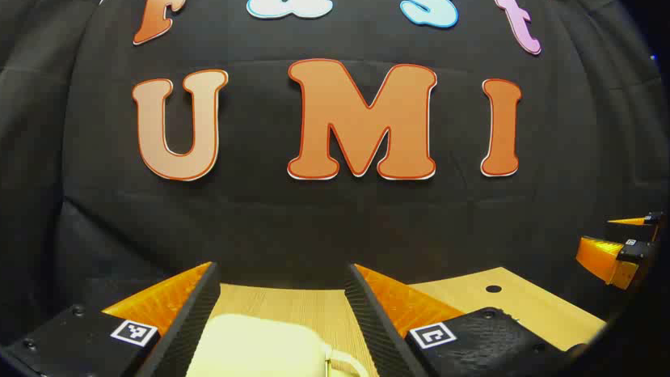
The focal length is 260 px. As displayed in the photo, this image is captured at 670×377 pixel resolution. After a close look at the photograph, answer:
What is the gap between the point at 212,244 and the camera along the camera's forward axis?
0.700 metres

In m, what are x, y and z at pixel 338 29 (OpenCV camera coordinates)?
(0.030, -0.468, 0.562)

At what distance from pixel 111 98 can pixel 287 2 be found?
0.662 m

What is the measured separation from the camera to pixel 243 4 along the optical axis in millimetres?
523

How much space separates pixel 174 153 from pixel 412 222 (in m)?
0.715

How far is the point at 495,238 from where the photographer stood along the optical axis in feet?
2.580

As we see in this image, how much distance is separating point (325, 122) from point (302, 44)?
246 mm

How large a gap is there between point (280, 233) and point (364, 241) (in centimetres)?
24.0

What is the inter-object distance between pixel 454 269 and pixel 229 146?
0.860m

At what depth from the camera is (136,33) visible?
1.644ft

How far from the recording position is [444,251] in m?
0.778

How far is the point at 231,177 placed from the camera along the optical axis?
649mm

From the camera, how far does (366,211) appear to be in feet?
2.327

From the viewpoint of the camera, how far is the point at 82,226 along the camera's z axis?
63.7cm

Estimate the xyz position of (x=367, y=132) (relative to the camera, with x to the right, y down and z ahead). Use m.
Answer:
(0.086, -0.159, 0.642)

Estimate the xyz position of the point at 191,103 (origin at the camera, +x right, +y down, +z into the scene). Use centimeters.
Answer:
(-38.3, -26.0, 58.6)

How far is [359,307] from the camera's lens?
13.1cm

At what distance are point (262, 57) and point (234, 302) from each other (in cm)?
82.1
